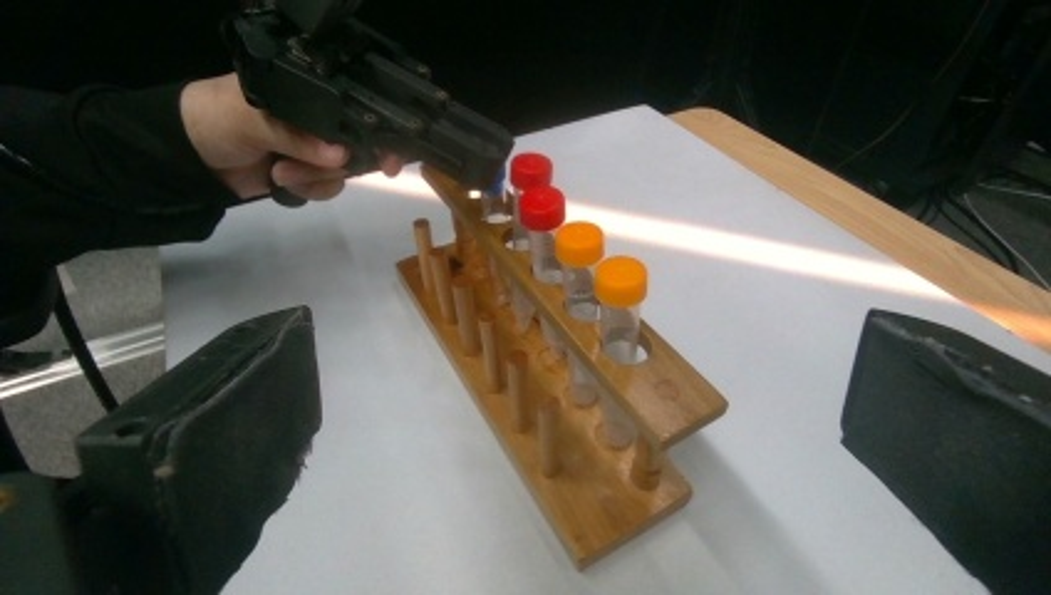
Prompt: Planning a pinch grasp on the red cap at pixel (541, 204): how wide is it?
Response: Around 1.8cm.

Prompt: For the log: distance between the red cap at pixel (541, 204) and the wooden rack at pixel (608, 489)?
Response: Around 14.1cm.

